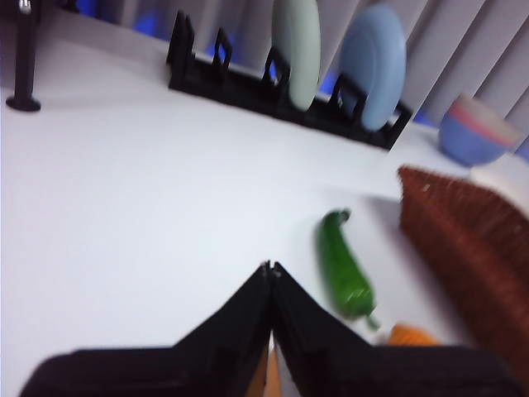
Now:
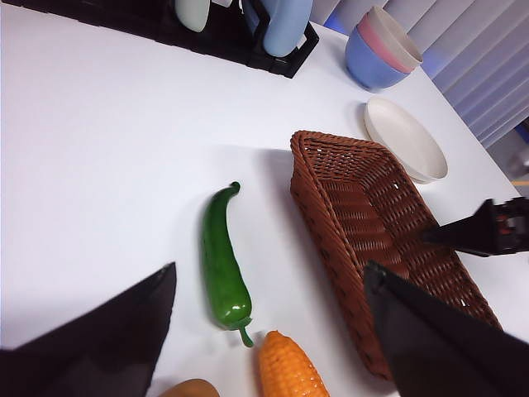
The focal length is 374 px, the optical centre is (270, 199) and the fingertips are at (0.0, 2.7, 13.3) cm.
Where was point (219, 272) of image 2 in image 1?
[338, 259]
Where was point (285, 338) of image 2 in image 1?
[415, 327]
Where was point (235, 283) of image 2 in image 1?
[354, 269]
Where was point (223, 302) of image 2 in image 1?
[344, 285]
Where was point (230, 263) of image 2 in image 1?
[348, 255]
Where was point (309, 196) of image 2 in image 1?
[423, 215]
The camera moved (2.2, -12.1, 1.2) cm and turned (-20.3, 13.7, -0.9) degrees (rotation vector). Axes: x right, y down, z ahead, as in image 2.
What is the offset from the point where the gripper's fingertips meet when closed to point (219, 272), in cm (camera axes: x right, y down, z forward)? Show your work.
Match in image 1: (338, 259)
Lens distortion: small
Without the rotation = (338, 259) rotated by (20.3, -13.7, 0.9) degrees = (247, 125)
Disparity in y = 125 - 272 = -147 px
Pixels from centre = 125 - 199 = -74 px
Depth = (focal length * move down - pixels from centre * move ahead) / disparity = (374 * (-12.1) - (-74) * 1.2) / (-147) = (-4525.4 - (-88.8)) / (-147) = -4436.6 / (-147) = 30.2 cm
Right of the camera = (x - centre x) * depth / focal length = (219 - 270) * 30.2 / 374 = -4.1 cm
Down from the camera = (y - centre y) * depth / focal length = (272 - 199) * 30.2 / 374 = 5.9 cm
Offset = (right, down, depth) - fingertips = (-4.1, 5.9, 30.2) - (0.0, 2.7, 13.3) = (-4.1, 3.2, 16.9) cm
Would the fingertips close on that exact spot? no
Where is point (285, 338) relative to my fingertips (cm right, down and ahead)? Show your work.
Match in image 1: (415, 327)
Lens distortion: small
Without the rotation = (415, 327) rotated by (20.3, -13.7, 0.9) degrees = (313, 187)
Disparity in y = 187 - 338 = -151 px
Pixels from centre = 187 - 199 = -12 px
Depth = (focal length * move down - pixels from centre * move ahead) / disparity = (374 * (-12.1) - (-12) * 1.2) / (-151) = (-4525.4 - (-14.4)) / (-151) = -4511 / (-151) = 29.9 cm
Right of the camera = (x - centre x) * depth / focal length = (285 - 270) * 29.9 / 374 = 1.2 cm
Down from the camera = (y - centre y) * depth / focal length = (338 - 199) * 29.9 / 374 = 11.1 cm
Offset = (right, down, depth) - fingertips = (1.2, 11.1, 29.9) - (0.0, 2.7, 13.3) = (1.2, 8.4, 16.6) cm
Would the fingertips close on that exact spot? no
